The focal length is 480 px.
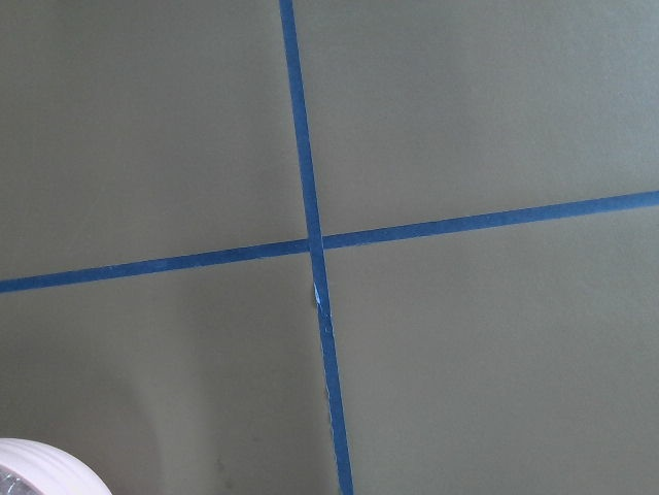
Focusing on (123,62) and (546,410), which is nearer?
(546,410)

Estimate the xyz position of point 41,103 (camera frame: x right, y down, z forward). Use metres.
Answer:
(-0.232, -0.114, 0.382)

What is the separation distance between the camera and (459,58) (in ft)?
1.16

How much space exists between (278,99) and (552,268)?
238mm

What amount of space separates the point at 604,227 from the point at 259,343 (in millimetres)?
265

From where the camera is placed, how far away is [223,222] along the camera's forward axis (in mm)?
365

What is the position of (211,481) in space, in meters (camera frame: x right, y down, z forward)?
(-0.090, 0.177, 0.359)

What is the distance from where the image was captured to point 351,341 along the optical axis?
0.35m

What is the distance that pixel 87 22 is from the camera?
381mm

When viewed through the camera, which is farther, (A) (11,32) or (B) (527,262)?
(A) (11,32)

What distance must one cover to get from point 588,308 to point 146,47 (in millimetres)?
387

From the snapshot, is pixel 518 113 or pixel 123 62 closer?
pixel 518 113

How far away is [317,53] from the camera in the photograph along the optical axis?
36.3 cm

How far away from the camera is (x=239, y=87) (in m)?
0.37

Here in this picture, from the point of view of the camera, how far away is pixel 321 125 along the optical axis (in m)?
0.36

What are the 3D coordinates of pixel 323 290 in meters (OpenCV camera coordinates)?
(-0.005, 0.033, 0.356)

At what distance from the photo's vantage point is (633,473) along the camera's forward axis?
0.33 m

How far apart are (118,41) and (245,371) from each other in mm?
278

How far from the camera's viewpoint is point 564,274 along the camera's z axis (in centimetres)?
34.1

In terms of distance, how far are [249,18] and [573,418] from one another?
0.38 m

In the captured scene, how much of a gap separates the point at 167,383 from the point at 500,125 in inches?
12.45
